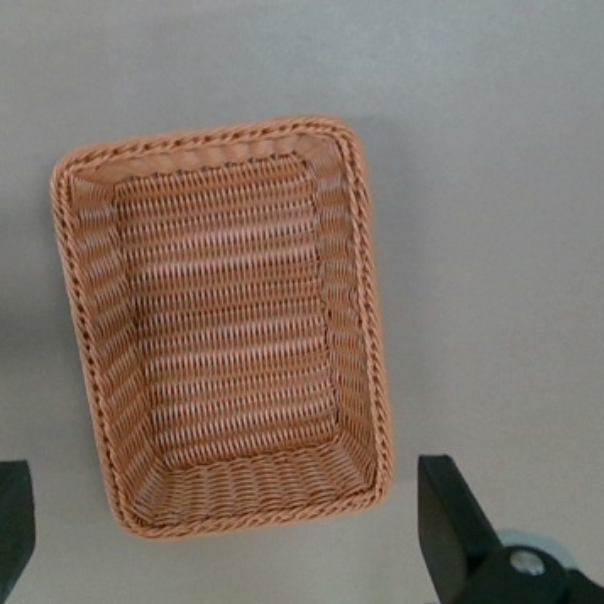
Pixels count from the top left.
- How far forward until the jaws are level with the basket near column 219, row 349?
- 16.5 inches in the pointing direction.
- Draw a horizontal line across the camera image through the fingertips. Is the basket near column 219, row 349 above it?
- Yes.
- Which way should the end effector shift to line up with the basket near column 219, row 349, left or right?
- Left, as far as I can tell.
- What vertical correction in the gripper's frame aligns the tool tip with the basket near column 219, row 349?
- Move the gripper 3.8 inches down.
